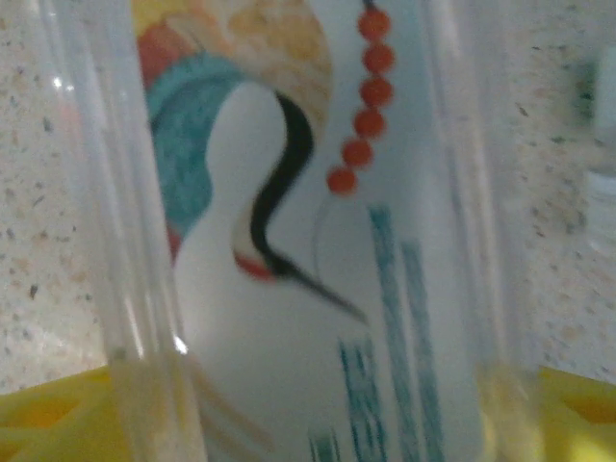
Distance of the surface at column 26, row 161 from the lens?
9.2 cm
Estimate how far from the lens the surface at column 1, row 142 is.
9.1 cm
Say the depth of the surface at column 543, row 359.
10.6 cm
For the log: distance between the surface at column 494, row 194 and the surface at column 26, row 161?
11.9 cm
Which is the more distant of the surface at column 575, row 411 and the surface at column 105, row 225?
The surface at column 105, row 225
If I'm looking through this camera, how far away is the surface at column 529, row 242?
10.1 cm
